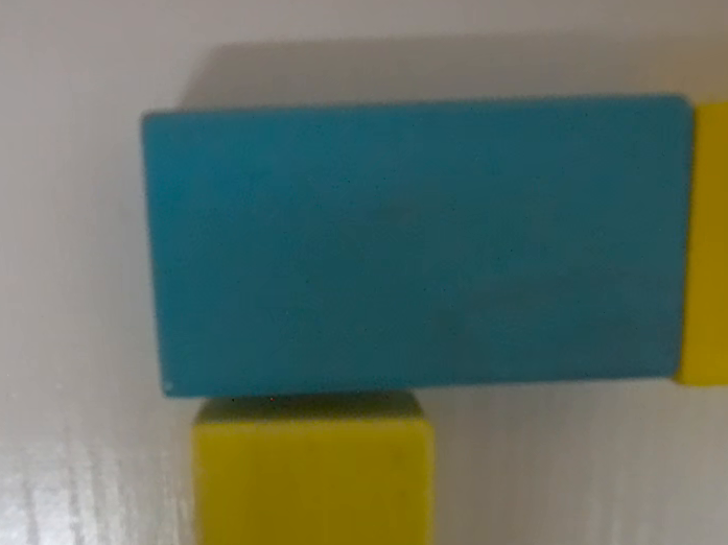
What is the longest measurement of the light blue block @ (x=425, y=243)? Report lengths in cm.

about 6.1 cm

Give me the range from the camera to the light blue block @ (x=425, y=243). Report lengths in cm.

about 8.0 cm

